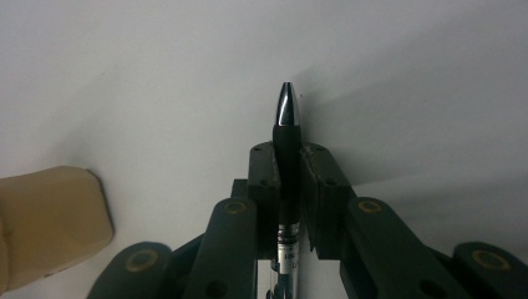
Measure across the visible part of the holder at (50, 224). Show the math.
Actual span ≈ 6.6 cm
Edge pixels: (38, 172), (59, 271)
Apparent span = √((59 - 38)² + (271 - 172)²) = 101 px
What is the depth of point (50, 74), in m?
0.217
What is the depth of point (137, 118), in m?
0.168
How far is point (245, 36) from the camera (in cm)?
12.3
